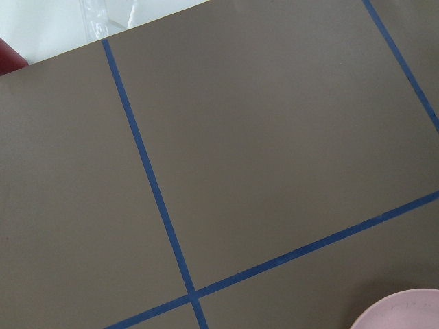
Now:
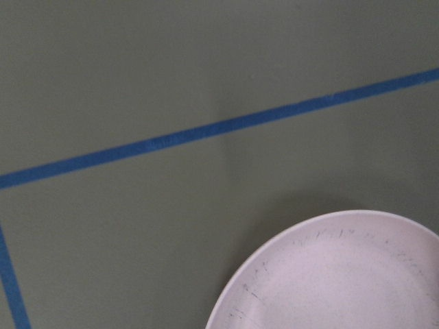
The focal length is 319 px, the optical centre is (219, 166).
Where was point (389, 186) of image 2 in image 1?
[433, 269]
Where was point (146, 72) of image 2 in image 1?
[271, 220]
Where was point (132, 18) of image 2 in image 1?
[259, 192]
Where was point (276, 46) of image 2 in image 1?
[341, 193]
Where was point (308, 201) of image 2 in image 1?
[381, 285]
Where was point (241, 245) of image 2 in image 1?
[344, 318]
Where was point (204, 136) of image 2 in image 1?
[308, 252]
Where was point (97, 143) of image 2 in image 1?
[250, 264]
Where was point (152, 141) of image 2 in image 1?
[280, 259]
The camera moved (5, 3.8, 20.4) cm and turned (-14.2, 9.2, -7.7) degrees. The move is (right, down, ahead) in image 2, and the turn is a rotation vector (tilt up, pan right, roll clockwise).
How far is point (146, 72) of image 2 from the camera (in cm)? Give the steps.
Match in image 1: (271, 220)
Lens distortion: small
Corrected for the turn = (271, 220) rotated by (14.2, -9.2, 7.7) degrees = (217, 143)
Shift in x = 217 - 146 = 71 px
Pixels from centre = 217 - 219 = -2 px
Depth = (focal length * move right - pixels from centre * move ahead) / shift = (319 * 5 - (-2) * 20.4) / 71 = (1595 - (-40.8)) / 71 = 1635.8 / 71 = 23.0 cm
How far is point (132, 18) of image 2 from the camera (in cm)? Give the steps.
Match in image 1: (259, 192)
Lens distortion: small
Corrected for the turn = (259, 192) rotated by (14.2, -9.2, 7.7) degrees = (209, 114)
Shift in y = 114 - 18 = 96 px
Pixels from centre = 114 - 166 = -52 px
Depth = (focal length * move down - pixels from centre * move ahead) / shift = (319 * 3.8 - (-52) * 20.4) / 96 = (1212.2 - (-1060.8)) / 96 = 2273 / 96 = 23.7 cm
